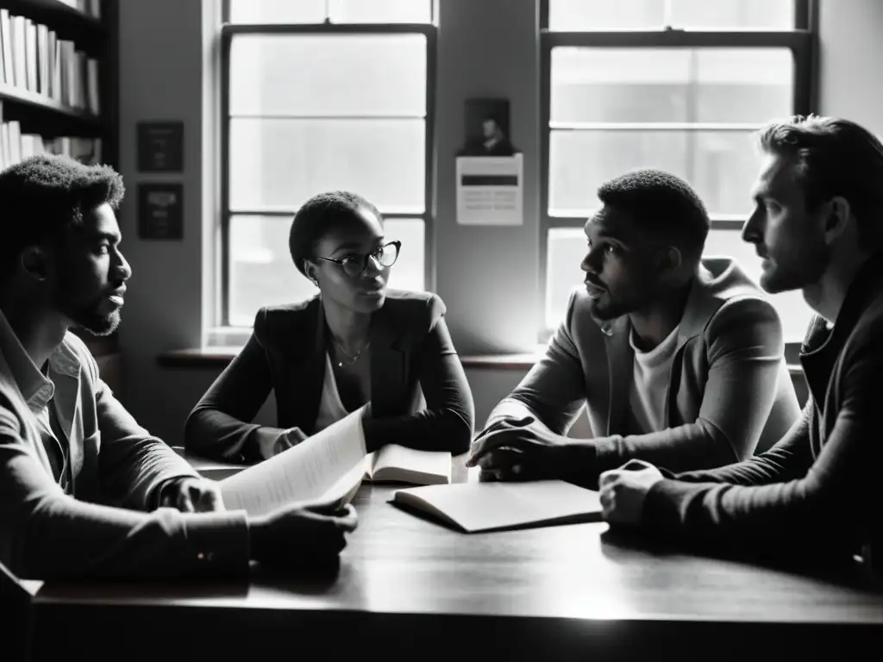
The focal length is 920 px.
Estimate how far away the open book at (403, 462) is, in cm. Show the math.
Edges: (367, 462), (451, 467)
Real size ≈ 16.4 cm
Size in pixels = √((451 - 367)² + (467 - 462)²) = 84 px
Depth = focal length · real size / size in pixels = 920 · 16.4 / 84 = 179.6 cm
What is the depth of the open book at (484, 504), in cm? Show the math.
Edges: (394, 501), (599, 497)
Real size ≈ 33.4 cm
Size in pixels = √((599 - 394)² + (501 - 497)²) = 205 px
Depth = focal length · real size / size in pixels = 920 · 33.4 / 205 = 149.9 cm
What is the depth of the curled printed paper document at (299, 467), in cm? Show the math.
Edges: (225, 508), (364, 435)
Real size ≈ 25.1 cm
Size in pixels = √((364 - 225)² + (508 - 435)²) = 157 px
Depth = focal length · real size / size in pixels = 920 · 25.1 / 157 = 147.1 cm
